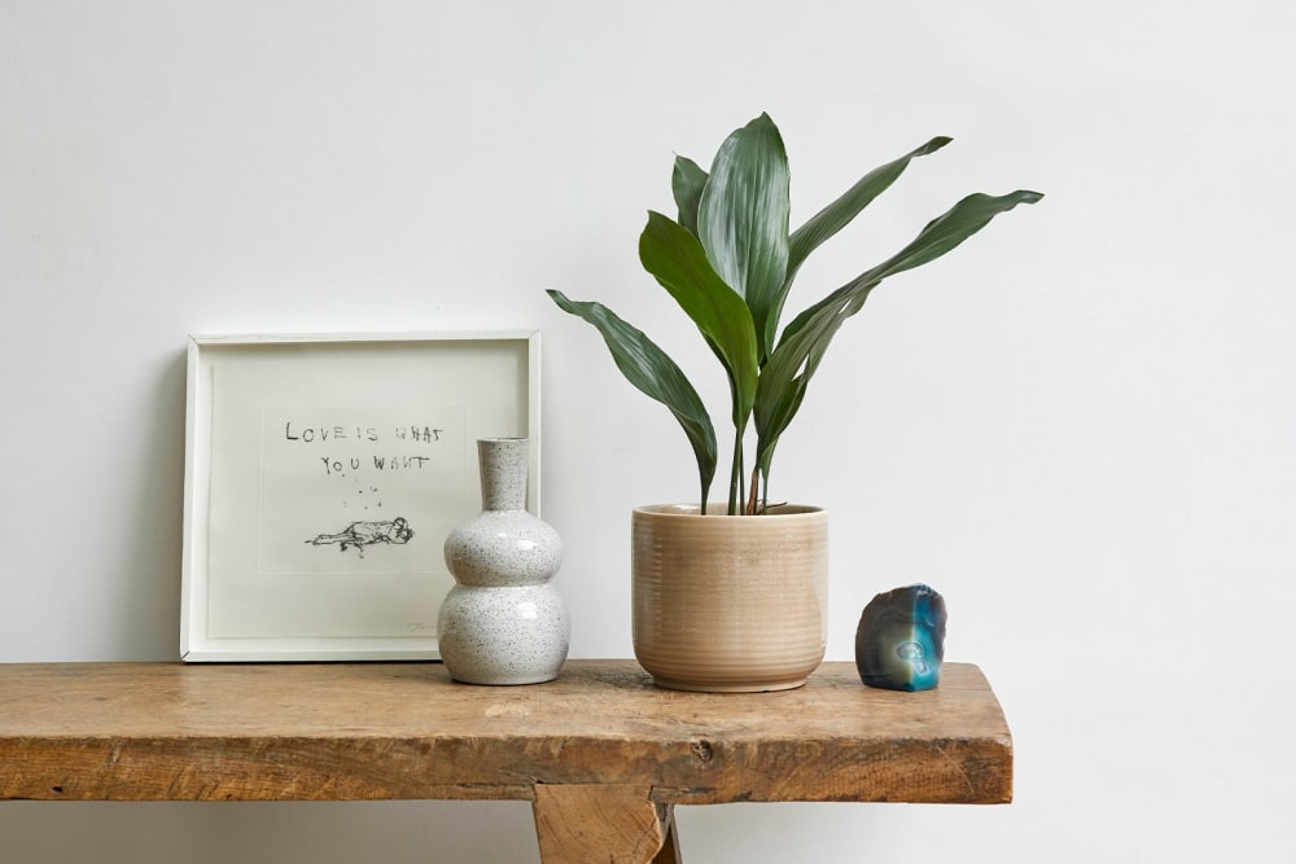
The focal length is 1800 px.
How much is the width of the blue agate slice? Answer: 0.09 m
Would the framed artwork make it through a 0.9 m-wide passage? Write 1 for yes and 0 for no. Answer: 1
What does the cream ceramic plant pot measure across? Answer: 0.18 m
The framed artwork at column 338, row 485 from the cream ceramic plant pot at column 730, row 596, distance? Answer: 0.50 m
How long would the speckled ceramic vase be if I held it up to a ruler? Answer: 0.24 m
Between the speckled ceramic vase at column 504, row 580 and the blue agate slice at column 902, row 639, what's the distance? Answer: 0.39 m
